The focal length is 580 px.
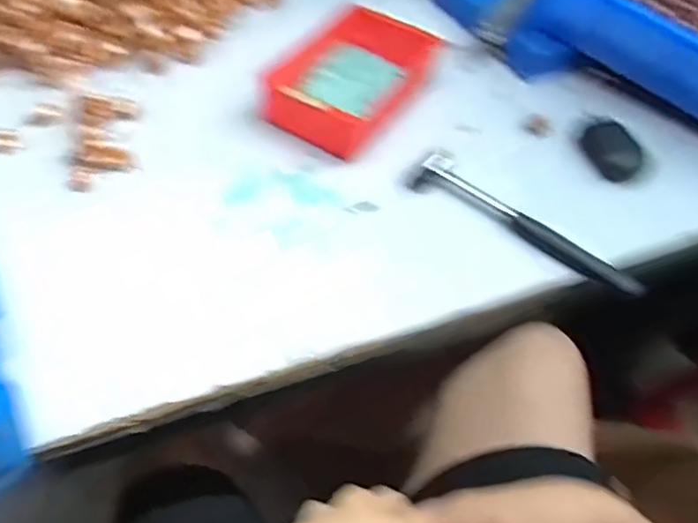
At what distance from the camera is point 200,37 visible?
737mm

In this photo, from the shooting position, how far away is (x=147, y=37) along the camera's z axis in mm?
670

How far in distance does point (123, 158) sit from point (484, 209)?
1.236ft

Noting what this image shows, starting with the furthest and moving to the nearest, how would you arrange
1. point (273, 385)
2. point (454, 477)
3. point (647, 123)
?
point (647, 123)
point (454, 477)
point (273, 385)

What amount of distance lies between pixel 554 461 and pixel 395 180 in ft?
1.034

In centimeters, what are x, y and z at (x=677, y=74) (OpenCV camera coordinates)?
(35.0, -20.3, 71.8)

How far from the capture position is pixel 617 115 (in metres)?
0.772

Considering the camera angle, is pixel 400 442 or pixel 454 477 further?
pixel 400 442

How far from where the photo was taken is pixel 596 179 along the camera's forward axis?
742 millimetres

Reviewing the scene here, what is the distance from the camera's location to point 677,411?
1.447m

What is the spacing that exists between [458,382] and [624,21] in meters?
0.449

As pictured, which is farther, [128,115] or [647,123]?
[647,123]

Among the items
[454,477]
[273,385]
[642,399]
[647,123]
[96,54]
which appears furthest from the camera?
[642,399]

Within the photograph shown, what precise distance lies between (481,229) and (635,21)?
306 millimetres

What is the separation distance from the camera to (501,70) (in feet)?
2.591

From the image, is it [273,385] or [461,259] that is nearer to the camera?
[273,385]

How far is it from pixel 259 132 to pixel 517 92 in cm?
35.4

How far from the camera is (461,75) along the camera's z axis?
79.4 cm

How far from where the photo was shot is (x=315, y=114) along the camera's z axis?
624mm

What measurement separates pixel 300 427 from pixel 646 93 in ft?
1.928

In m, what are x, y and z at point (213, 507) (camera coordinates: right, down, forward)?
(-0.141, 0.253, 0.569)

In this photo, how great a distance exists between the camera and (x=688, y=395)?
1.399 meters

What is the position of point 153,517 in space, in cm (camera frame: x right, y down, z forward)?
(-19.8, 26.0, 55.1)
